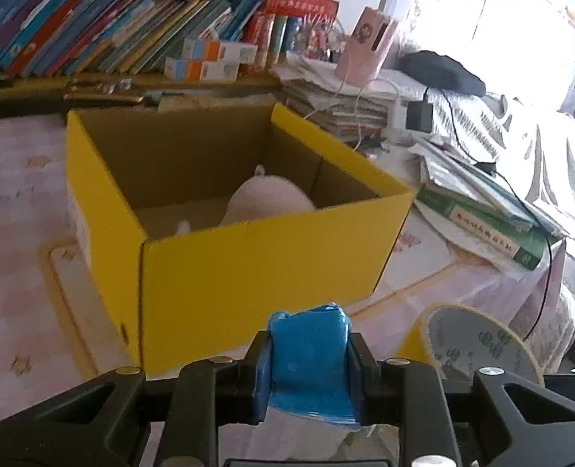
Prompt: How far is pixel (208,267) from where the picture was taken (centimetres)? Number only.
Response: 24.9

Prompt: How far away from the viewer does pixel (15,21) sit (centimetres)? Number only.
Response: 55.6

Prompt: Find the depth of pixel (559,87). (Unit: centimetres) Number only.
Response: 248.8

Prompt: What depth does the camera see pixel (16,408) at (centimetres)? Number only.
Response: 22.2

Prompt: Let me know the depth of pixel (277,358). (Unit: centimetres) Number only.
Response: 12.6

